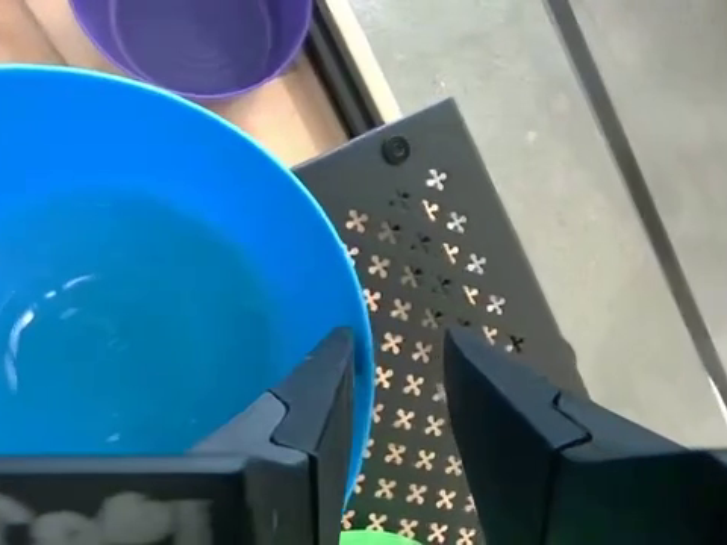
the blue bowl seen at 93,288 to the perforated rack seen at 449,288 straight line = 0.107 meters.
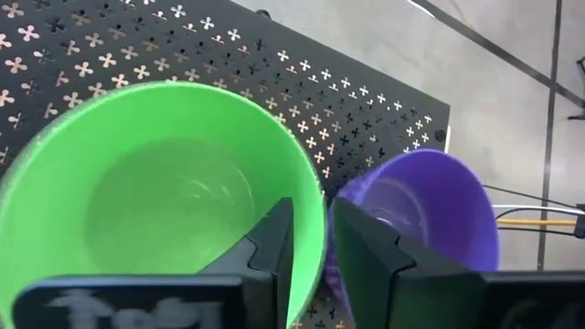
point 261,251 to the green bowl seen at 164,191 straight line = 0.095 meters.
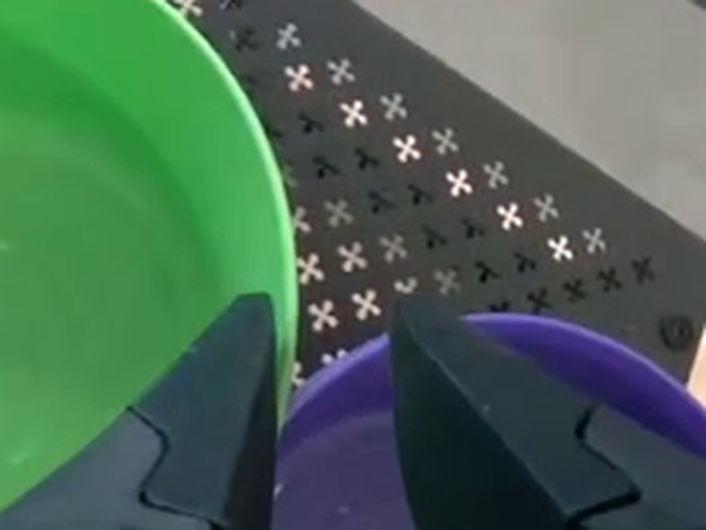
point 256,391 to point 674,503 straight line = 0.035 meters.
